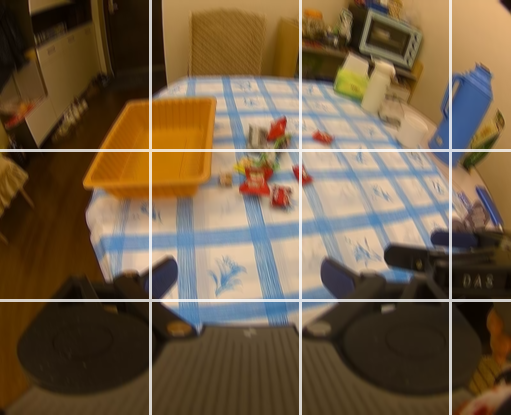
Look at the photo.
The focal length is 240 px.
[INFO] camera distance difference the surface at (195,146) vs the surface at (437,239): 28.9 centimetres
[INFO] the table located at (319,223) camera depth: 39.0 centimetres
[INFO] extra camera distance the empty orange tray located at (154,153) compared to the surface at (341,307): 40.1 centimetres
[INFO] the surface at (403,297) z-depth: 6.6 centimetres
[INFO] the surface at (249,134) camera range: 50.0 centimetres
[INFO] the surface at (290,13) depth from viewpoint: 113.5 centimetres
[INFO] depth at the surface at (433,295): 6.4 centimetres
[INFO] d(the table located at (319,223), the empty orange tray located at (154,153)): 36.0 centimetres
